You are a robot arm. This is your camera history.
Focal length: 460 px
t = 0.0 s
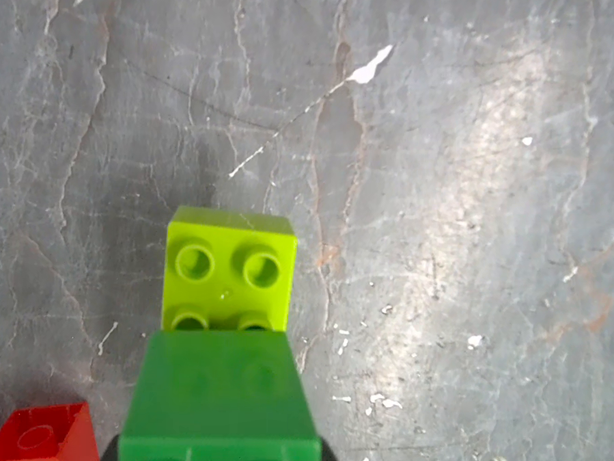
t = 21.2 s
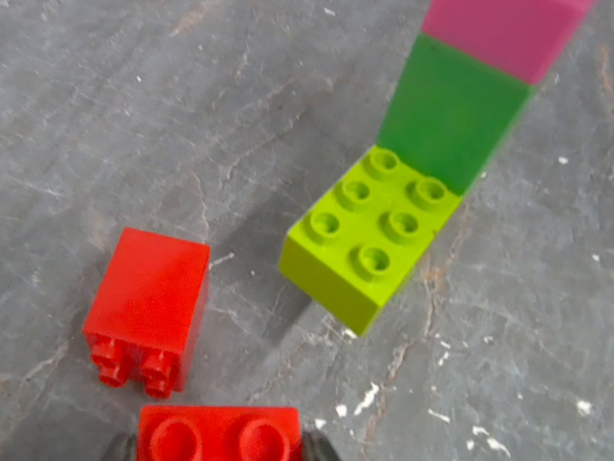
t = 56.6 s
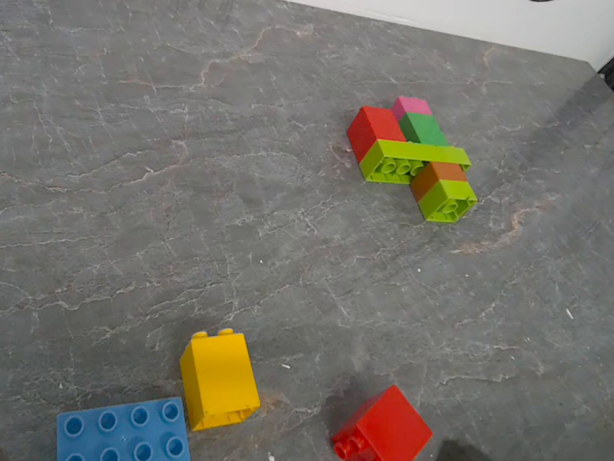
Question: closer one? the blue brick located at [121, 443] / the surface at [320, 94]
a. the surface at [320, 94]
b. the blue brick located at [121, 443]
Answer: b. the blue brick located at [121, 443]

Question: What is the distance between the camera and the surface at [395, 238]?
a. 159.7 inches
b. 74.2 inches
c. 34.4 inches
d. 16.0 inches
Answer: d. 16.0 inches

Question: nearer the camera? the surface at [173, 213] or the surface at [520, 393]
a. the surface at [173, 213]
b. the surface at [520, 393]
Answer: a. the surface at [173, 213]

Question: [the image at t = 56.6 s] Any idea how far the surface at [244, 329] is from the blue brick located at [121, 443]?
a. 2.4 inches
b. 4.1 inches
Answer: b. 4.1 inches

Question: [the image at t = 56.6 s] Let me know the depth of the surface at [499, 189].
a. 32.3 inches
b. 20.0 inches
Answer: b. 20.0 inches

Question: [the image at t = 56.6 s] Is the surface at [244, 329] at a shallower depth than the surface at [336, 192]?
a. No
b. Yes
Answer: b. Yes

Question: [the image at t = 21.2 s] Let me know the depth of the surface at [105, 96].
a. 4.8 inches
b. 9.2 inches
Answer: b. 9.2 inches

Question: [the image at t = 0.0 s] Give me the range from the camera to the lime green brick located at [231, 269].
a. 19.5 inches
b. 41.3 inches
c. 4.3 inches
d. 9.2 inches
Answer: c. 4.3 inches

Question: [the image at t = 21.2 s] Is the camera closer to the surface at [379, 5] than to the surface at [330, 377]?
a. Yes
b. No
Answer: b. No

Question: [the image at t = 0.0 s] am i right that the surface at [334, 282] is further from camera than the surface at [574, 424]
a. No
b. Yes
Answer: a. No

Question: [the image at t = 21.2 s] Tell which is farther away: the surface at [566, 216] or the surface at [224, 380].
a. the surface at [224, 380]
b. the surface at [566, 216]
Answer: b. the surface at [566, 216]

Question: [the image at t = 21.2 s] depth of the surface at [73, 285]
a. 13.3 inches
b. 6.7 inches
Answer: b. 6.7 inches

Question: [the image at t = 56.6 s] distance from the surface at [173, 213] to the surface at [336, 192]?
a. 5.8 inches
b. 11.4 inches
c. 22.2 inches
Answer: a. 5.8 inches

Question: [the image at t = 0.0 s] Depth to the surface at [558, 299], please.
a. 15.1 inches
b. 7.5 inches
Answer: b. 7.5 inches

